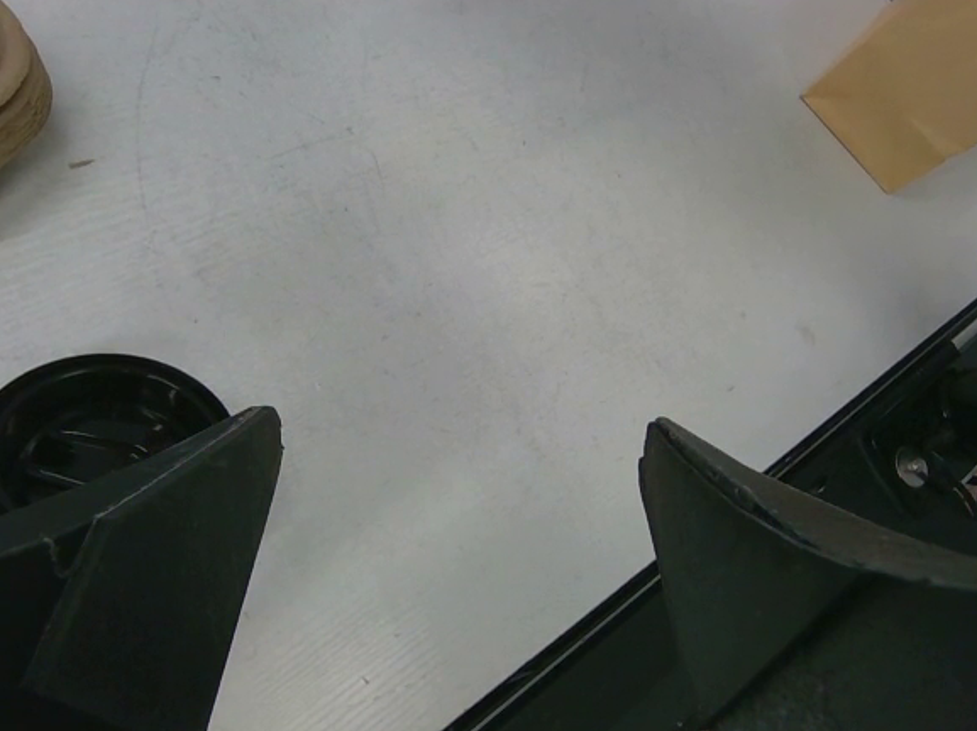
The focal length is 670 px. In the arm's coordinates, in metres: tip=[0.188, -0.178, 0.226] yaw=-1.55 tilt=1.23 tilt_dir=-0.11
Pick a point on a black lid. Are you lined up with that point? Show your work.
Black lid: at (83, 418)
Spot straight below the gripper: (332, 506)
Gap right in the picture ≈ -0.108 m
Gap up in the picture ≈ 0.023 m
Picture right, in the arm's axes = (cos(yaw), sin(yaw)) = (cos(-1.55), sin(-1.55)) = (0.021, -1.000)
Picture up, in the arm's axes = (-sin(yaw), cos(yaw)) = (1.000, 0.021)
Move = gap right × picture right + gap up × picture up = -0.108 × (0.021, -1.000) + 0.023 × (1.000, 0.021) = (0.021, 0.108) m
Goal = tip + move = (0.188, -0.178) + (0.021, 0.108) = (0.209, -0.070) m
Length of the move = √(0.021² + 0.108²) = 0.110 m
Lined up (within 0.02 m)? 0.110 ≥ 0.02, so no
